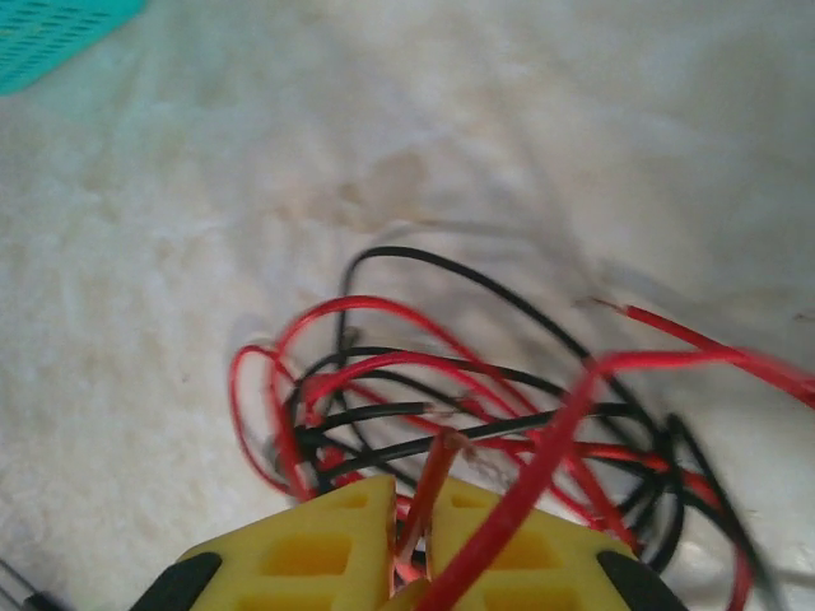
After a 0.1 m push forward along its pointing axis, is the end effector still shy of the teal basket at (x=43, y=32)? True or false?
true
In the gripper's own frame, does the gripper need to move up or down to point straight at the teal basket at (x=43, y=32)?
up
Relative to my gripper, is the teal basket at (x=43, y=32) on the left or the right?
left
